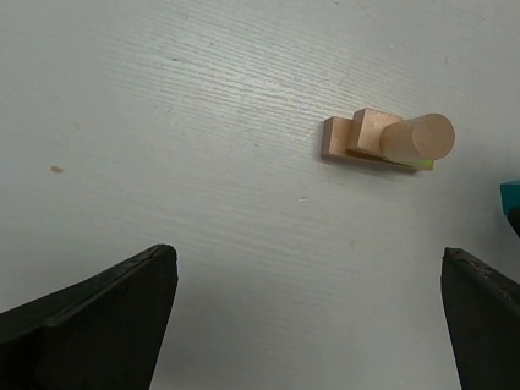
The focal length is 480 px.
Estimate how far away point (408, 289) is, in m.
0.358
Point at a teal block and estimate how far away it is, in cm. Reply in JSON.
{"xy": [519, 193], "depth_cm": 35.9}
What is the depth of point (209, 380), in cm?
32.9
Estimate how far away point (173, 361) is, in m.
0.322
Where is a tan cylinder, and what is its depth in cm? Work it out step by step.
Location: (426, 137)
Opposite edges: (412, 119), (422, 159)
Size in the image = √((422 - 412)² + (159 - 119)²) = 41 px
Real size ≈ 2.1 cm
Depth = focal length · real size / size in the image = 480 · 2.1 / 41 = 24.6 cm
